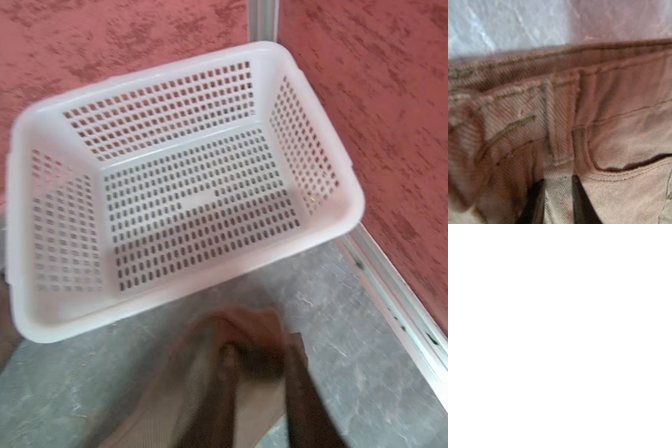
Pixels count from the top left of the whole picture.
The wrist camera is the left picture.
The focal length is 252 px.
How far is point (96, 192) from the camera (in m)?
0.36
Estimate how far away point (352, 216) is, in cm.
25.3
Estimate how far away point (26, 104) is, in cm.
30.5
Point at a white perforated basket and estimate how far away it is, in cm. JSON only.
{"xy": [15, 194], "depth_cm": 26.1}
